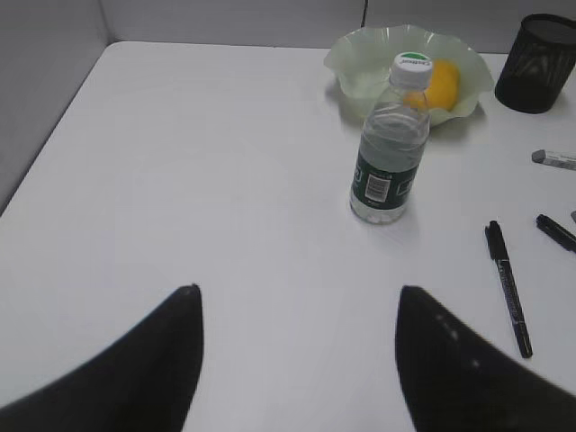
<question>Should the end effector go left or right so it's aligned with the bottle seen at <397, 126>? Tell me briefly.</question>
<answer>Hmm, right.</answer>
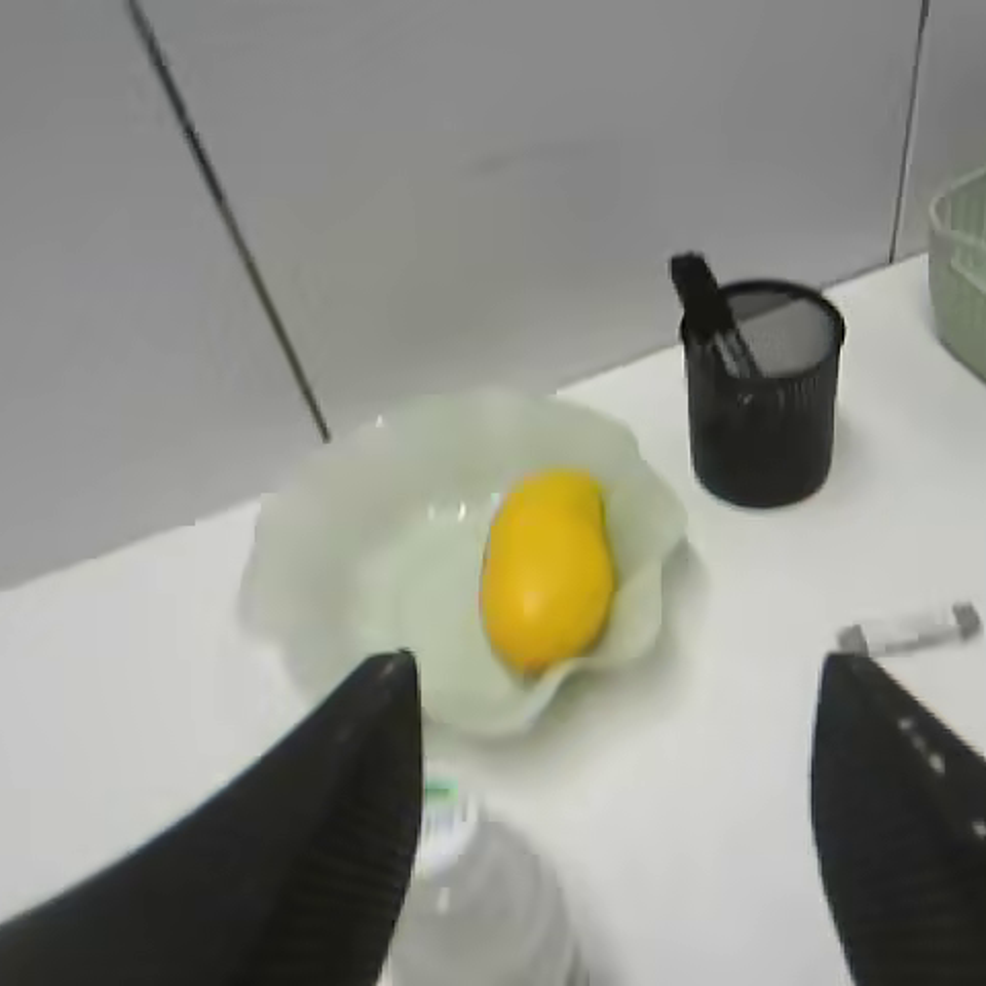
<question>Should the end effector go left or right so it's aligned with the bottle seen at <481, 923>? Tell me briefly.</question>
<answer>Hmm, left.</answer>
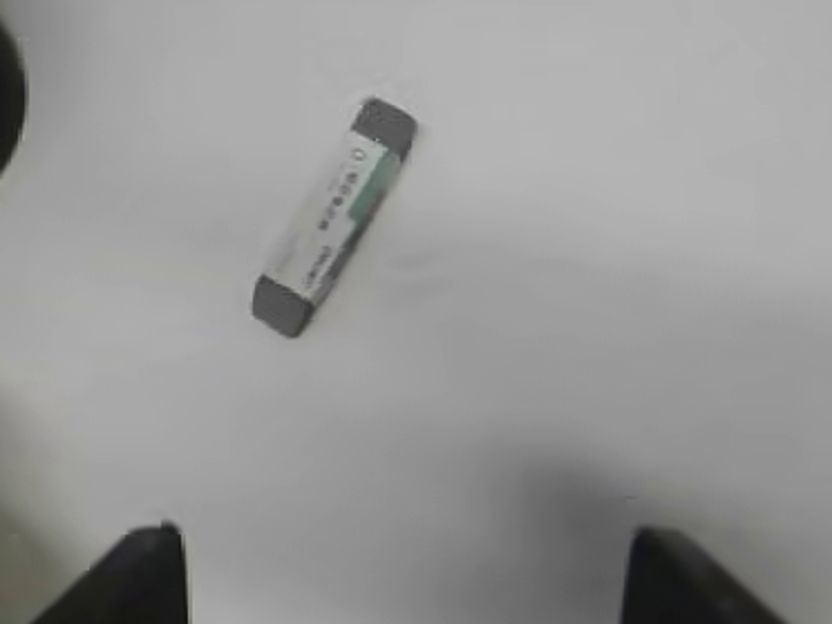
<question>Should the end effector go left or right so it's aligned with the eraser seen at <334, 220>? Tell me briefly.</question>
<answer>Hmm, left.</answer>
